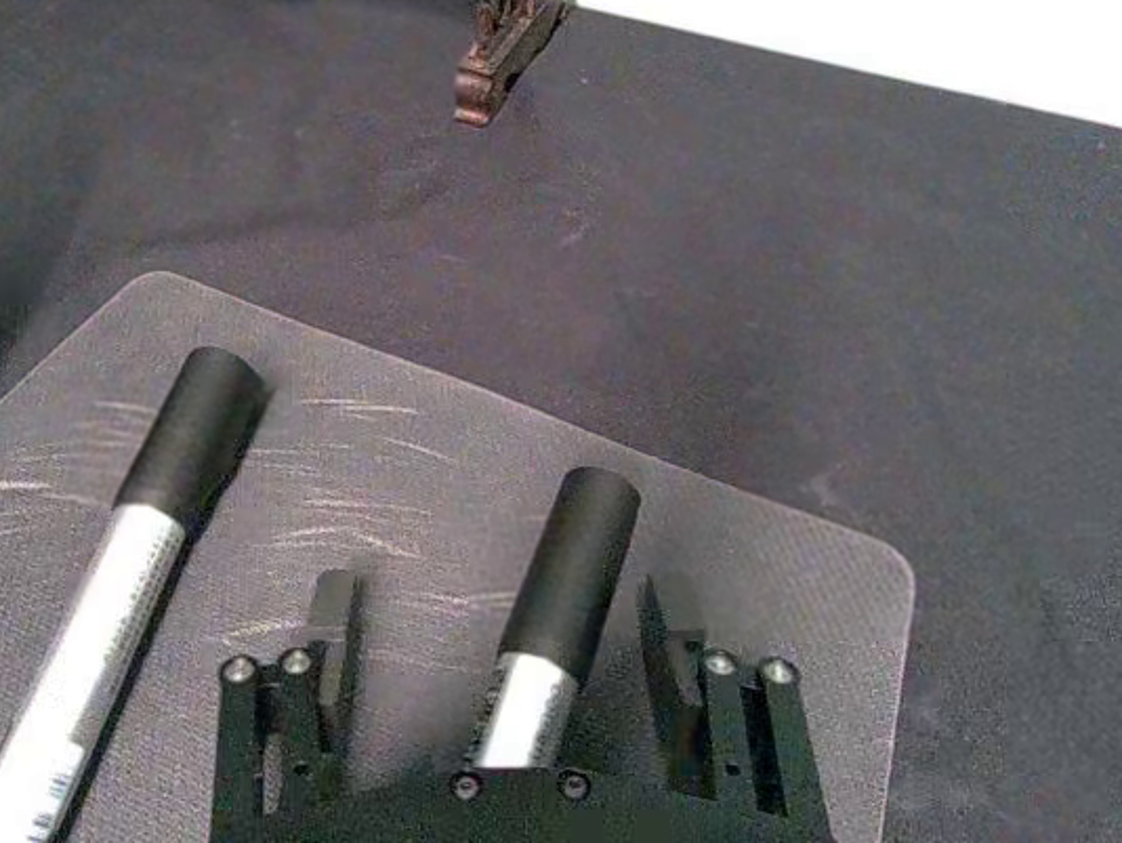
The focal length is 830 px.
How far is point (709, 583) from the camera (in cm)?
19.0
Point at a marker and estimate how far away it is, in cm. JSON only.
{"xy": [566, 562], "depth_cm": 17.1}
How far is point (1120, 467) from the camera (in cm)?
21.0
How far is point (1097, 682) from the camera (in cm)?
17.5
